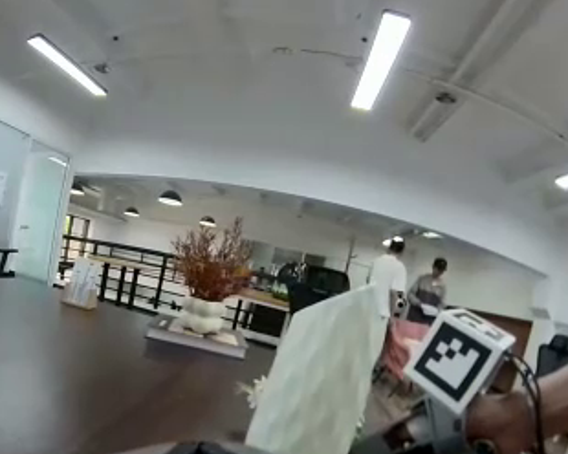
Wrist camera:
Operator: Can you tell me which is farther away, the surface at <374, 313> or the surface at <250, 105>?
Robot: the surface at <250, 105>
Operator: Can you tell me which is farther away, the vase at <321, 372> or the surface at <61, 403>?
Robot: the surface at <61, 403>
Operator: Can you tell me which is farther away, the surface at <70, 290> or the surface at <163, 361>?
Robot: the surface at <70, 290>
